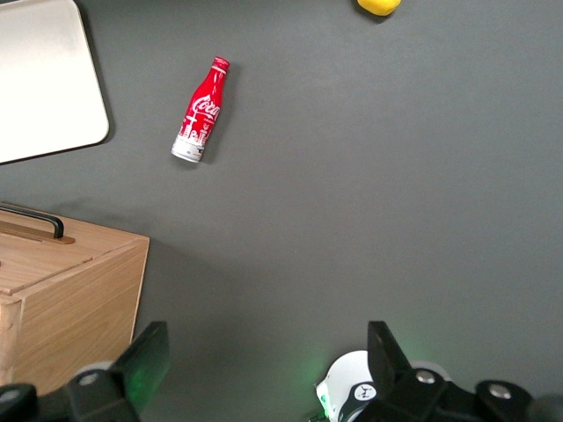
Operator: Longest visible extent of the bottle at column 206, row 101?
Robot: 7.3 inches
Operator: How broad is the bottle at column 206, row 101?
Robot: 2.1 inches
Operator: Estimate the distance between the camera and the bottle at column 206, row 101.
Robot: 23.1 inches
